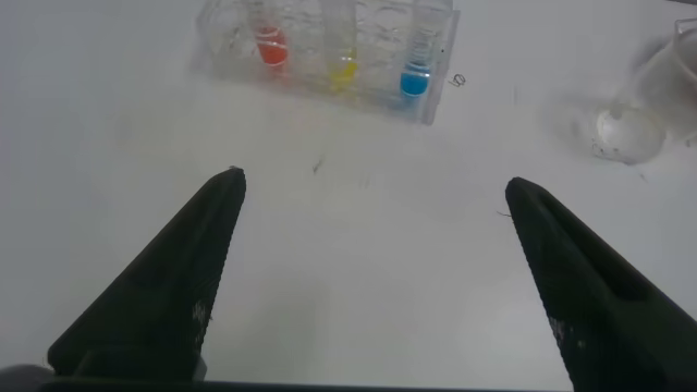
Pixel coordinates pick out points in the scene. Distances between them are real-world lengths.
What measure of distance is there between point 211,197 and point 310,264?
222 millimetres

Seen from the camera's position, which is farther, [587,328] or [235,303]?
[235,303]

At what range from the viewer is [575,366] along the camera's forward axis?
0.084 m

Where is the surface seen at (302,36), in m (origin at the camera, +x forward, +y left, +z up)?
(0.370, 0.046, 0.172)

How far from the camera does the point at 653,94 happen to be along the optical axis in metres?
0.379

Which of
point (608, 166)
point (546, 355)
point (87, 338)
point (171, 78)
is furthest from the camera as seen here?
point (171, 78)

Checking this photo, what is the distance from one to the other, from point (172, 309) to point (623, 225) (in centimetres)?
38.6

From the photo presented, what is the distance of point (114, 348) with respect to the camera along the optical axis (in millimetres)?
63

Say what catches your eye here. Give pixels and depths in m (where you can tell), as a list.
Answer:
- red tube (272, 46): 0.353 m
- yellow tube (343, 66): 0.348 m
- beaker (648, 103)

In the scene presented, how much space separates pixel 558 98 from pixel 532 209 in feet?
1.126

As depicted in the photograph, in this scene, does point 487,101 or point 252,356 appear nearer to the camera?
point 252,356

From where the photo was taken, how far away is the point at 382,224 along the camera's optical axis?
32.8 cm

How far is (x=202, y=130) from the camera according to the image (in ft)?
1.221

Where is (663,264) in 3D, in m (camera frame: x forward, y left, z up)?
(0.310, -0.282, -0.057)

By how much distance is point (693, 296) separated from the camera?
0.299m

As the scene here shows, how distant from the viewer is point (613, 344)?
0.071 meters

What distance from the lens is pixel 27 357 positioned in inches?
11.47

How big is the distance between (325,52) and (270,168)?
0.124 metres
